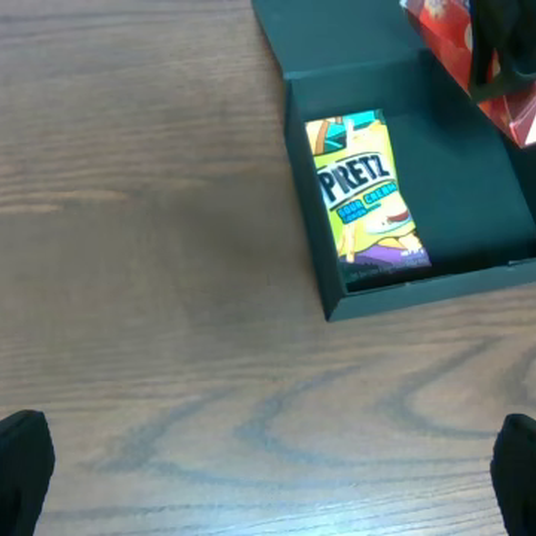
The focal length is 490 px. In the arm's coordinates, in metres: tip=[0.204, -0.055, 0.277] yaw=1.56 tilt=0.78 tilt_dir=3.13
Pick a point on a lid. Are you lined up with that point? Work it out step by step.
Lid: pixel (329, 34)
Spot straight below the gripper: (268, 433)
Error right in the picture ~ 0.051 m
Error up in the picture ~ 0.321 m
Picture right, in the arm's axes = (cos(yaw), sin(yaw)) = (cos(1.56), sin(1.56)) = (0.011, 1.000)
Picture up, in the arm's axes = (-sin(yaw), cos(yaw)) = (-1.000, 0.011)
Move = error right * picture right + error up * picture up = 0.051 * (0.011, 1.000) + 0.321 * (-1.000, 0.011) = (-0.320, 0.055) m
Target = tip + move = (0.204, -0.055) + (-0.320, 0.055) = (-0.116, 0.000) m
Length of the move = sqrt((-0.320)**2 + 0.055**2) = 0.325 m
Lined up (within 0.02 m)? 0.325 >= 0.02, so no
